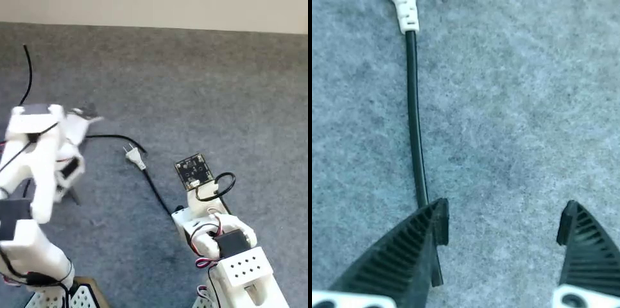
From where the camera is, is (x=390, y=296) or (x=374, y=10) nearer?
(x=390, y=296)

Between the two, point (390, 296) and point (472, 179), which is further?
point (472, 179)

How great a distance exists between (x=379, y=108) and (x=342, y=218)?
0.192 feet

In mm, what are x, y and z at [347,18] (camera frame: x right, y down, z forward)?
(-64, -73, 159)

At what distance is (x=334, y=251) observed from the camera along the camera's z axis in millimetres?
144

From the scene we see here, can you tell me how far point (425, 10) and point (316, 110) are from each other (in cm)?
7.9

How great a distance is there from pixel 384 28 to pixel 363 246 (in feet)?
0.377

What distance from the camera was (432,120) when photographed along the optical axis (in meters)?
0.153

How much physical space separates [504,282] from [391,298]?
0.264 ft

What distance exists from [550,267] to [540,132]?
69mm

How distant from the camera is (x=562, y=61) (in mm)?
158

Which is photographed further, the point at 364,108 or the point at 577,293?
the point at 364,108

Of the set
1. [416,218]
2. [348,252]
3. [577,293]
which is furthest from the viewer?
[348,252]

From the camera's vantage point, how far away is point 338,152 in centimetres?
15.0

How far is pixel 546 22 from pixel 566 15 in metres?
0.012

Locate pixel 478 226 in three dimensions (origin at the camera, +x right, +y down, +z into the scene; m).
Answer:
(0.006, 0.037, 0.148)

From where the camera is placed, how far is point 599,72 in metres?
0.158

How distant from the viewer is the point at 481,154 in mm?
151

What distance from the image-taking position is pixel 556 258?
146 mm

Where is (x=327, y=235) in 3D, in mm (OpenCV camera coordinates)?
(-68, 40, 145)

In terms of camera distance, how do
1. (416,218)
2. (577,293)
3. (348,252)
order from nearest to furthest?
1. (577,293)
2. (416,218)
3. (348,252)

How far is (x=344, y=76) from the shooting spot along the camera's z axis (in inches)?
6.09

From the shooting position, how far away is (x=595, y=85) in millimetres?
157
